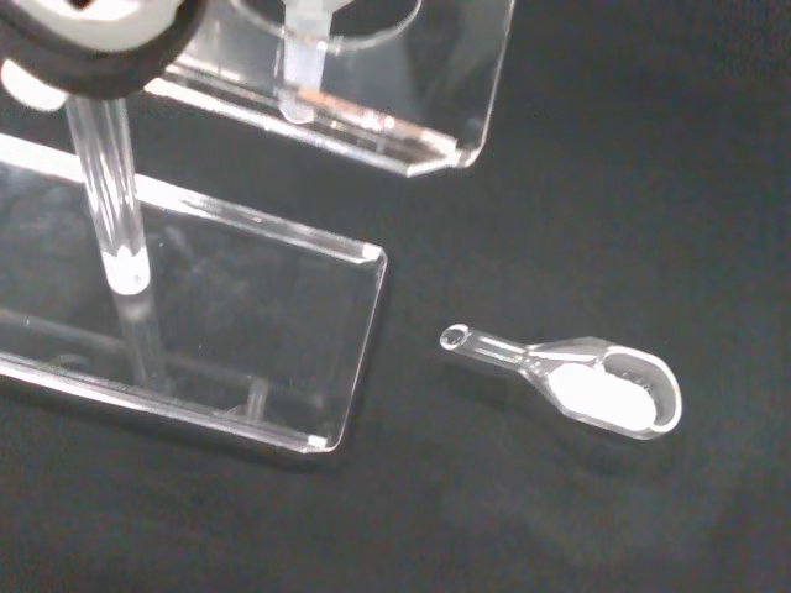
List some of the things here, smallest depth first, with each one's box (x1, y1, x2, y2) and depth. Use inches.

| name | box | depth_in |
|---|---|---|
| clear acrylic stand | [147, 0, 514, 175] | 5.9 |
| clear plastic tube | [67, 96, 151, 295] | 8.7 |
| clear acrylic stand | [0, 99, 387, 453] | 12.1 |
| glass weighing funnel | [440, 324, 682, 440] | 12.9 |

